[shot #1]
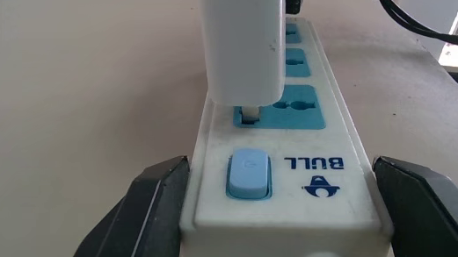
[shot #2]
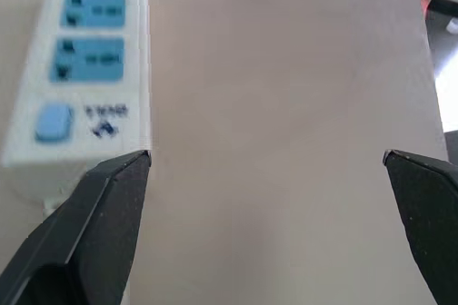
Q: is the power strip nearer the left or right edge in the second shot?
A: left
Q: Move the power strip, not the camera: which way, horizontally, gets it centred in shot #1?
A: left
